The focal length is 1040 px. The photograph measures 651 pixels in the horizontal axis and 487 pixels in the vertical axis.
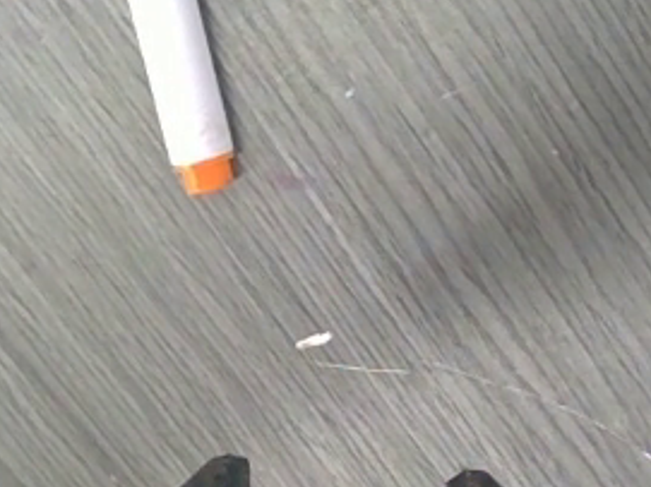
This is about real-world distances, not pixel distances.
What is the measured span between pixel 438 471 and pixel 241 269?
63mm

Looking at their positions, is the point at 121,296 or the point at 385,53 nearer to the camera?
the point at 385,53

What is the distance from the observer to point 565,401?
0.217 m

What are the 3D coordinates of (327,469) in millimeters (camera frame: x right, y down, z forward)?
(1, 52, 235)

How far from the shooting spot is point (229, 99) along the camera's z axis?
216 millimetres

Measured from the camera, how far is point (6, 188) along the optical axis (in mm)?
234

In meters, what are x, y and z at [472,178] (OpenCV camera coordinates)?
(0.029, -0.012, 0.208)

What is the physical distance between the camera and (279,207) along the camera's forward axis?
0.721ft

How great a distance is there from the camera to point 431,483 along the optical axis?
0.230 metres

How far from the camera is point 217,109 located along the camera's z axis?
0.694 feet

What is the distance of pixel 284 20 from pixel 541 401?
94mm

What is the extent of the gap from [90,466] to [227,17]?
0.113m

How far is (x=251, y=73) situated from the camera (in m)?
0.213

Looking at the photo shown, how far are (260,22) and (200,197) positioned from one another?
0.039 meters

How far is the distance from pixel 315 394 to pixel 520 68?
0.272 feet

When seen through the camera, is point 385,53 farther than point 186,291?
No

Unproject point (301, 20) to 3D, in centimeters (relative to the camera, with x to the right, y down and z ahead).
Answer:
(-0.4, -4.3, 20.7)

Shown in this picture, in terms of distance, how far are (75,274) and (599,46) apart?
0.122m

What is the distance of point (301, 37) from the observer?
0.684 feet

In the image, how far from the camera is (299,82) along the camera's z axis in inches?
8.31
